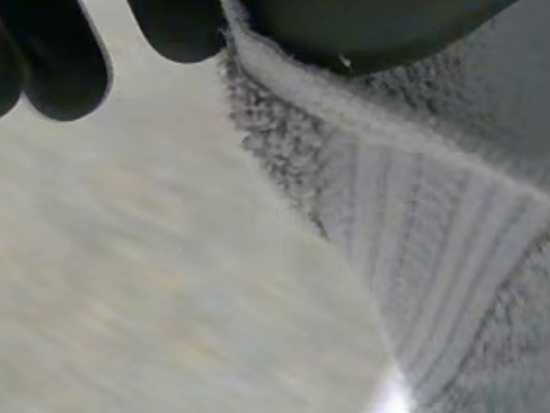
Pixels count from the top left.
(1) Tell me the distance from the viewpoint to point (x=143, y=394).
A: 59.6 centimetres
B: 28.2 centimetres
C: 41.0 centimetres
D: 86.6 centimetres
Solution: A
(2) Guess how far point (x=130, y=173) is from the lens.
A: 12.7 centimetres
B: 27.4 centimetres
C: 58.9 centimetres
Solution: C
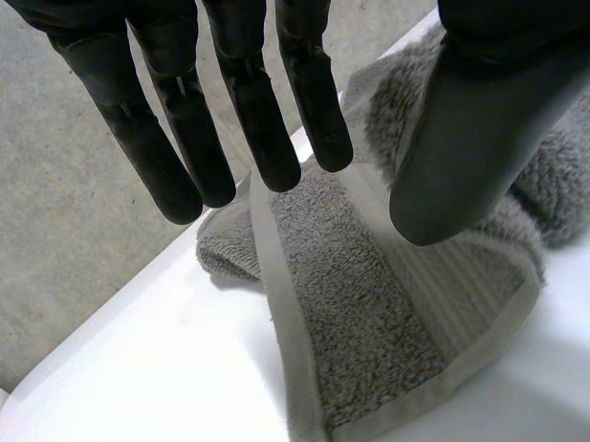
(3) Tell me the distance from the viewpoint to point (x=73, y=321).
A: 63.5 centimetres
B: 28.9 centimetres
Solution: A
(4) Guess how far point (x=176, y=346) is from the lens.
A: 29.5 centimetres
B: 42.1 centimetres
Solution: A
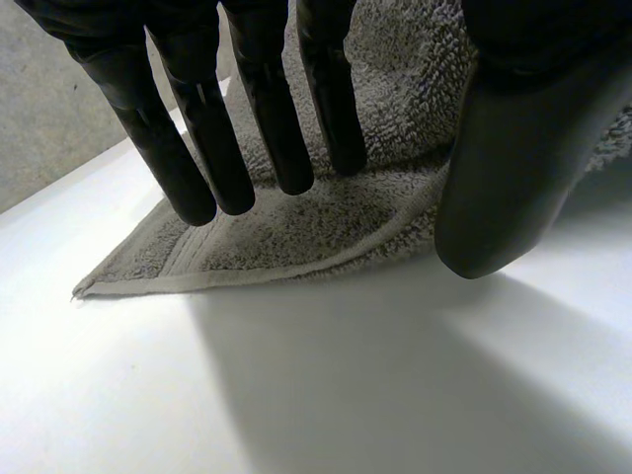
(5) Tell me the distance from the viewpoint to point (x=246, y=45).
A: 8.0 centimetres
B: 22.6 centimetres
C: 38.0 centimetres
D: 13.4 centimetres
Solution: D
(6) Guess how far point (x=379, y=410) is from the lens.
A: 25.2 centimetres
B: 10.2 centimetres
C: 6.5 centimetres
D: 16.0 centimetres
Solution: B
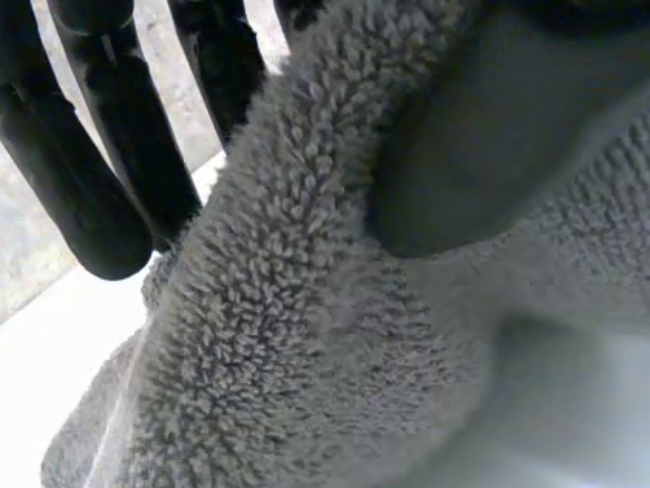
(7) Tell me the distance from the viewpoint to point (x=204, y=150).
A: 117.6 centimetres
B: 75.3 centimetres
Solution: B
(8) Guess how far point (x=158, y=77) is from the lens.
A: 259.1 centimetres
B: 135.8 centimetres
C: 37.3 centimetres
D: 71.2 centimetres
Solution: D
